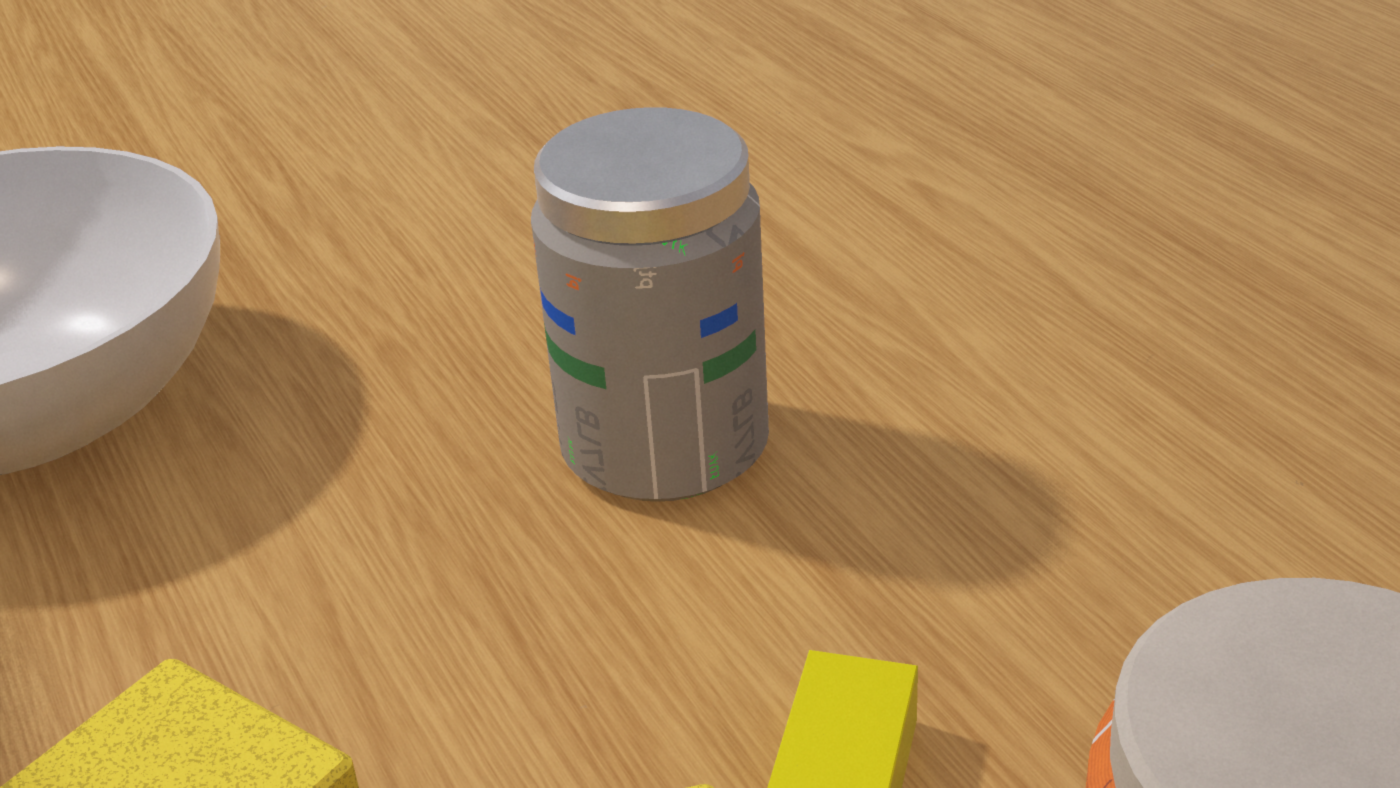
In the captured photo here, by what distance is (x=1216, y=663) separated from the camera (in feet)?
1.035

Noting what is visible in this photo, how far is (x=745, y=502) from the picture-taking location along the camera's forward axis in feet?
1.905

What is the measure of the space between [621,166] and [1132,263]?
25.2 centimetres

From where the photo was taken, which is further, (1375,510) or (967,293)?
(967,293)

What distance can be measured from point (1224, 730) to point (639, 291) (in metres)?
0.267

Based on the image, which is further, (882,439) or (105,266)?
(105,266)

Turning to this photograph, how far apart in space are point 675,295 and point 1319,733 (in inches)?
10.72

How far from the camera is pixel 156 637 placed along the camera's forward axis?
54.2cm

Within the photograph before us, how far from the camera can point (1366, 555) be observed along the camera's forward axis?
1.778 feet

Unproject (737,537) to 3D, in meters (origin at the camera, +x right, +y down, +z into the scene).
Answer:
(0.012, 0.047, 0.566)

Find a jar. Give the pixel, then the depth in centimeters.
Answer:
(652,301), 53.0 centimeters

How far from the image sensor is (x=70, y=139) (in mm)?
836

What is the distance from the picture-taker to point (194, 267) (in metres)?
0.601

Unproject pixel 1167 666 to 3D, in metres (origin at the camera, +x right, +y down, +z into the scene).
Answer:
(0.086, 0.050, 0.316)

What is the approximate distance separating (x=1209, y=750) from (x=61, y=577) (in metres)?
0.403

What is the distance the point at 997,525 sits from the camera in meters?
0.564

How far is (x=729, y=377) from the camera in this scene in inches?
21.97

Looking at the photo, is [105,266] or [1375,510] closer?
[1375,510]
